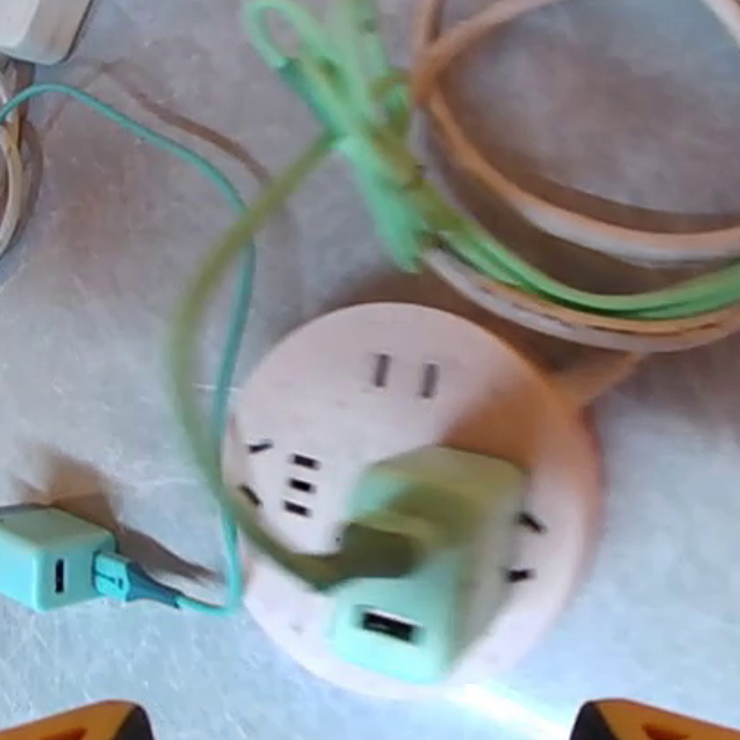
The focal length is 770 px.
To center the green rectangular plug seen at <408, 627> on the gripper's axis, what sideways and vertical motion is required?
right by 7 mm, then down by 25 mm

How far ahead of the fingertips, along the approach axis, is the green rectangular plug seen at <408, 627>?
37 mm

